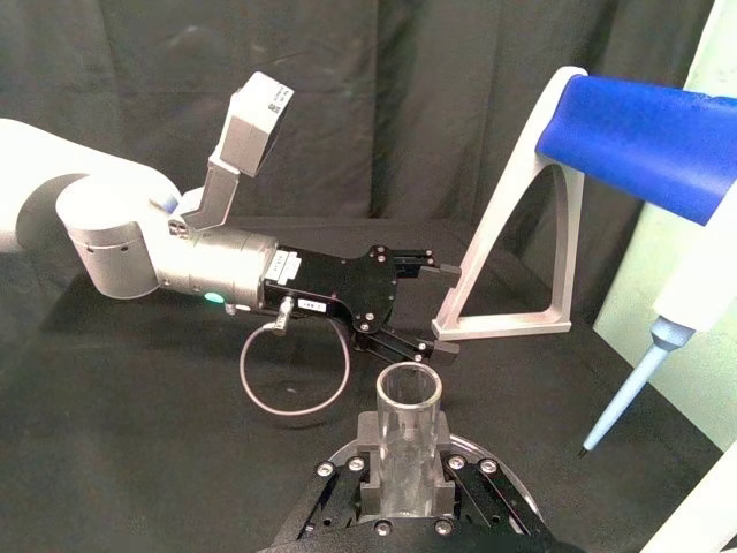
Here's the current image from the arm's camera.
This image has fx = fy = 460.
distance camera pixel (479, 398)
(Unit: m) 0.424 m
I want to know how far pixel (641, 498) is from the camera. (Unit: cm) 34.0 cm
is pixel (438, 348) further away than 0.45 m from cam no
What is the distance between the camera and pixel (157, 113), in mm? 682 mm
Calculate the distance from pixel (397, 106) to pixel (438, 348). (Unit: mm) 519 mm
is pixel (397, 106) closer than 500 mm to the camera no
